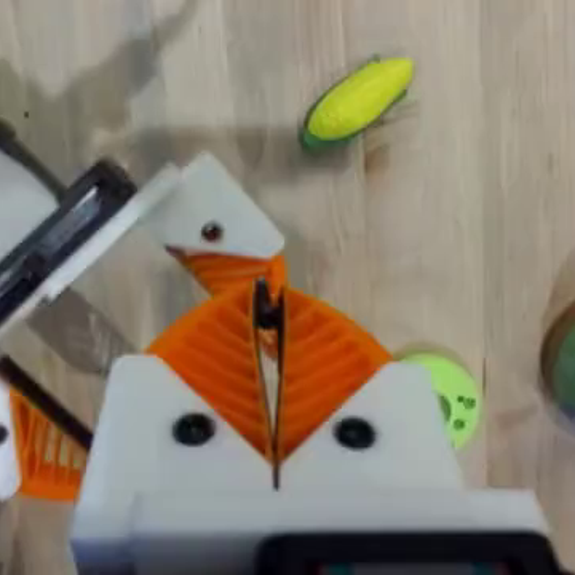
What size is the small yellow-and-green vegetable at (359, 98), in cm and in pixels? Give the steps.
Actual size ≈ 9.0 cm
Edge pixels: (302, 141), (410, 62)
Size in the image = √((410 − 302)² + (141 − 62)²) = 134 px
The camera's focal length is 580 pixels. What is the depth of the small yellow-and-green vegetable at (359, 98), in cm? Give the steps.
Depth = focal length × actual size ÷ size in the image = 580 × 9.0 ÷ 134 = 39.0 cm
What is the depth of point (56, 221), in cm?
22.3
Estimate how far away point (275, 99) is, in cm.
41.5
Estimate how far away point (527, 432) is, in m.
0.50
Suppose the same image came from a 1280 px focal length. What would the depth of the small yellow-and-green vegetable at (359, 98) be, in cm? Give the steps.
Depth = focal length × actual size ÷ size in the image = 1280 × 9.0 ÷ 134 = 86.0 cm
